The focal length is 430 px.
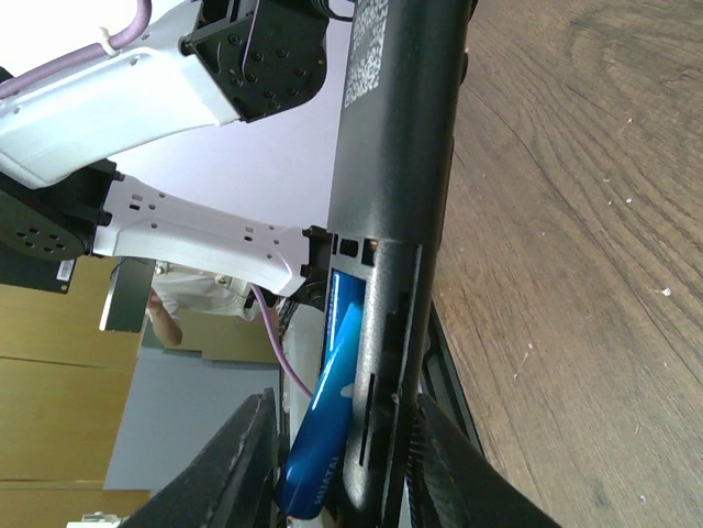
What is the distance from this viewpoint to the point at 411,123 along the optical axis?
0.07 metres

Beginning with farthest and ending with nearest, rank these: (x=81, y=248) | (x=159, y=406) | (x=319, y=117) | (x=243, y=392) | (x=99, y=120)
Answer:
(x=243, y=392)
(x=159, y=406)
(x=319, y=117)
(x=81, y=248)
(x=99, y=120)

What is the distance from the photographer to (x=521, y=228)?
0.38 meters

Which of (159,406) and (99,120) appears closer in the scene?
(99,120)

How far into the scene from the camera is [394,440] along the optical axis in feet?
0.24

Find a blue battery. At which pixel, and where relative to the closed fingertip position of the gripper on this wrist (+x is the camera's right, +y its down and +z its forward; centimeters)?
[327, 428], offset (-0.6, -0.4, -1.5)

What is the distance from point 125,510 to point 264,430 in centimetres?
358.1

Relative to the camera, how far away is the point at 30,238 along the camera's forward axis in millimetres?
337

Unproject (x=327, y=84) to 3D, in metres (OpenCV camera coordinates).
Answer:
(-0.033, -0.273, 0.650)

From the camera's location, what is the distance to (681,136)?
26.4cm

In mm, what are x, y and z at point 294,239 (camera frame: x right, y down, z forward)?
(-58, -26, 459)

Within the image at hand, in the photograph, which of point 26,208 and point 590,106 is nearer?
point 26,208

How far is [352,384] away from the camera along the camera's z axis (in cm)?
8.0

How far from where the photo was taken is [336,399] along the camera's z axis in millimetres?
80

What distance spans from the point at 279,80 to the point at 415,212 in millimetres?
200

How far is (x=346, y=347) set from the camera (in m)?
0.08

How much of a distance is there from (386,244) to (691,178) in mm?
274

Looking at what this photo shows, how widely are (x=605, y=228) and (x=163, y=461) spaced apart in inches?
133.61
